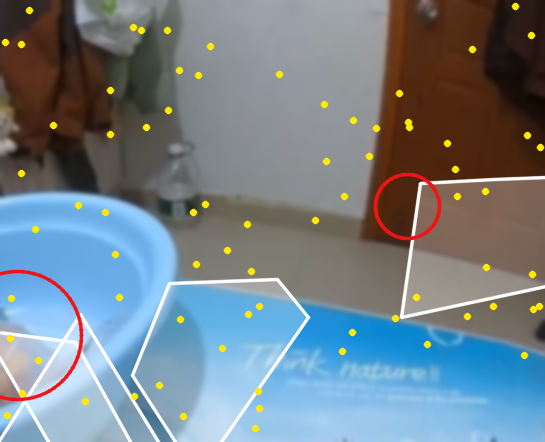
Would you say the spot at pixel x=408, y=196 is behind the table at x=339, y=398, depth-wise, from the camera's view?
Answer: Yes.
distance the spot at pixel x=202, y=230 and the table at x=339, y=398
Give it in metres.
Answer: I get 1.39 metres.
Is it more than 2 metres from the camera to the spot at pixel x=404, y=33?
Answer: No.
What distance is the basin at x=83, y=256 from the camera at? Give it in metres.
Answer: Maybe 0.34 metres.
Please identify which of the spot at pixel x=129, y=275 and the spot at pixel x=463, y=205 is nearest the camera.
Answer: Looks like the spot at pixel x=129, y=275.
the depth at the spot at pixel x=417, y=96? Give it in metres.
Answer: Approximately 1.46 metres.
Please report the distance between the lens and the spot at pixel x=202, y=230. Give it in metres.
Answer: Looks like 1.64 metres.
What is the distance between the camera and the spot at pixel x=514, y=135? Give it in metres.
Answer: About 1.42 metres from the camera.
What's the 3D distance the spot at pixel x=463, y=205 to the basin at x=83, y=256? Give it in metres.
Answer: About 1.53 metres, straight-line.
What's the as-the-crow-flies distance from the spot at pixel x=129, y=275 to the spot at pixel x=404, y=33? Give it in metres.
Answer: About 1.40 metres apart.
